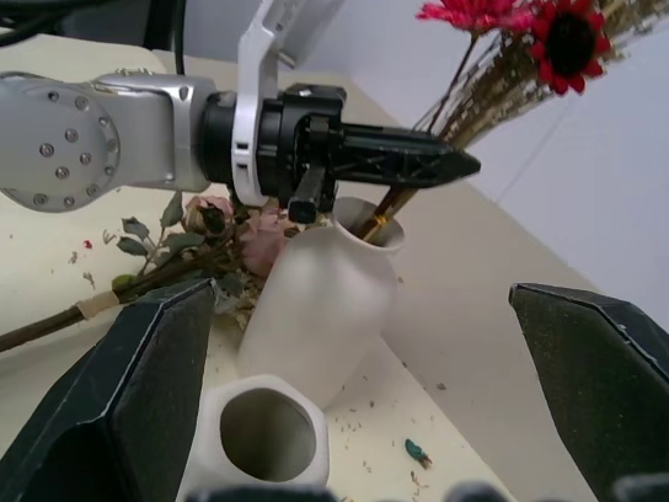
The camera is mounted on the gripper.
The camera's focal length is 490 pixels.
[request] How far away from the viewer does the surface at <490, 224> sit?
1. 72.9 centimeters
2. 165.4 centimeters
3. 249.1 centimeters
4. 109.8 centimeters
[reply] 1
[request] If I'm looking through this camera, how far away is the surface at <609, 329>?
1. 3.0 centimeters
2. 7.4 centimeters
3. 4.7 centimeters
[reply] 2
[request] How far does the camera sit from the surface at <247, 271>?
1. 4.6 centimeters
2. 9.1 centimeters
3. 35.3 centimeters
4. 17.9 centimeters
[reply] 3
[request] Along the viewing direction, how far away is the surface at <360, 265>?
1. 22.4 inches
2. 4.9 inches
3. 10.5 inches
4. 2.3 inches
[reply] 3
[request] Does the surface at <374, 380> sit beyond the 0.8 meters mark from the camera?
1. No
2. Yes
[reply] 1
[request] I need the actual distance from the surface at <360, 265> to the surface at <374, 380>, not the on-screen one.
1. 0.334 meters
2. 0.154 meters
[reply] 2
